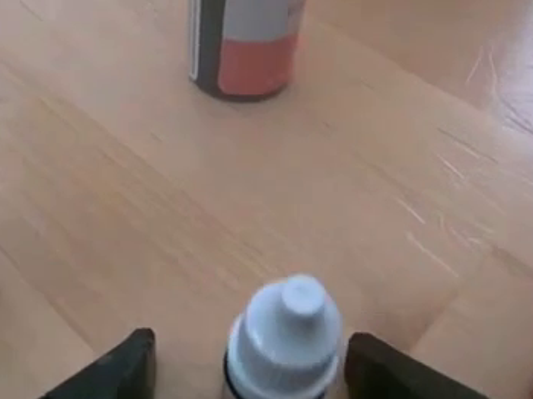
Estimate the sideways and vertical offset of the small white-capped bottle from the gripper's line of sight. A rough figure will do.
Right by 0 cm, then up by 2 cm

